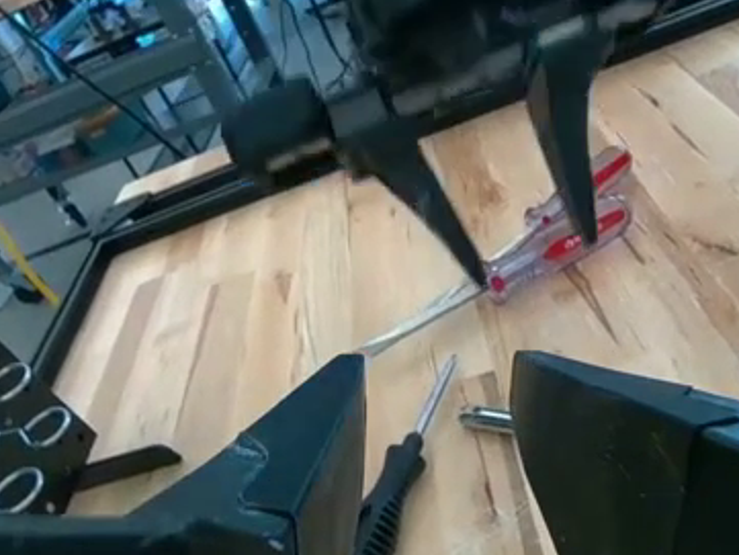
far object the small black-handled screwdriver at (385,492) vs the spot at pixel (144,152) = spot at pixel (144,152)
lens-to-spot at pixel (82,123) distance (inches) = 99.0
depth to the spot at pixel (105,154) (inches) = 99.3
the spot at pixel (287,359) to the small black-handled screwdriver at (385,492) dist (inches) = 6.4
closest to lens, the spot at pixel (119,420) or the spot at pixel (340,109) = spot at pixel (340,109)
the spot at pixel (119,420) distance from the spot at pixel (277,291) (inches) = 6.0
estimated depth of the spot at pixel (277,291) (inches) = 21.3
the spot at pixel (105,154) / the spot at pixel (340,109) distance (inches) = 98.8
